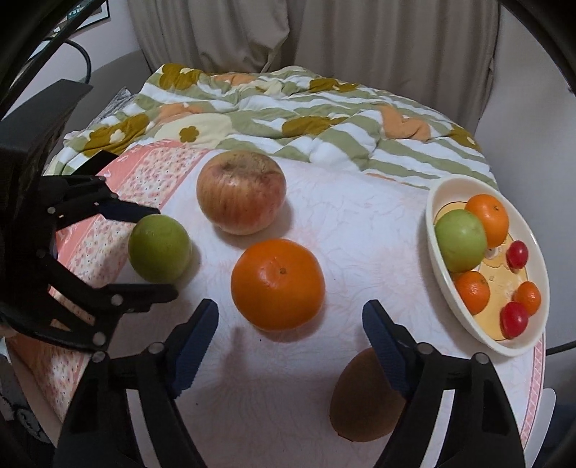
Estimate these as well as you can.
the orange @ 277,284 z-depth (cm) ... 12
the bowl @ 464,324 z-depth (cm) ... 12
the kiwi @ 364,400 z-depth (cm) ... 9
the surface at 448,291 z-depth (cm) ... 13
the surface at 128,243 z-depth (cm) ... 14
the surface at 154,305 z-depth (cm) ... 16
